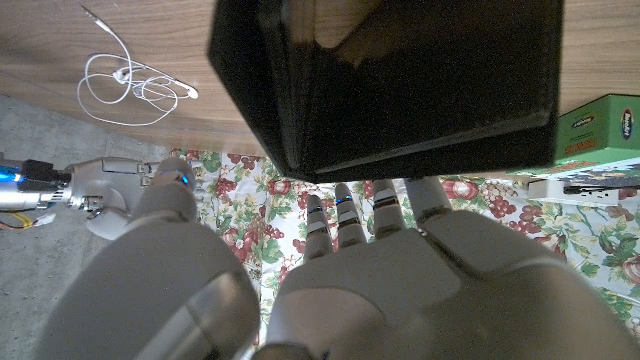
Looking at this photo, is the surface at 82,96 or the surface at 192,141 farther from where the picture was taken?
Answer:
surface at 192,141
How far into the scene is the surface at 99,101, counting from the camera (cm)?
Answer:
49.6
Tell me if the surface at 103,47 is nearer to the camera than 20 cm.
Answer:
No
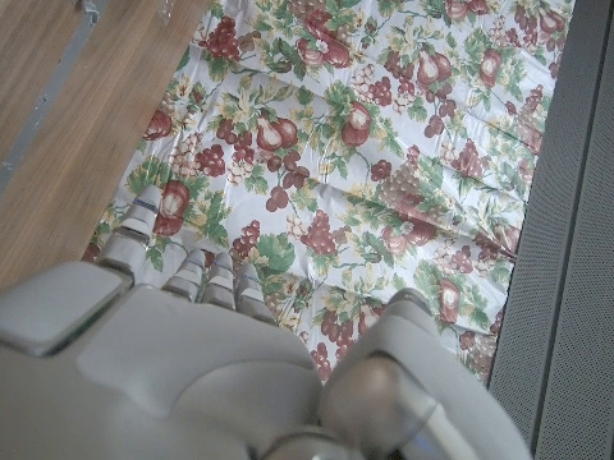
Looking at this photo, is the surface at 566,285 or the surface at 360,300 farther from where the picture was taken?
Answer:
surface at 566,285
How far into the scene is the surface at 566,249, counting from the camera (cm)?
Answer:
133.7
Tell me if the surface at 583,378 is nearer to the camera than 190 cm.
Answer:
Yes
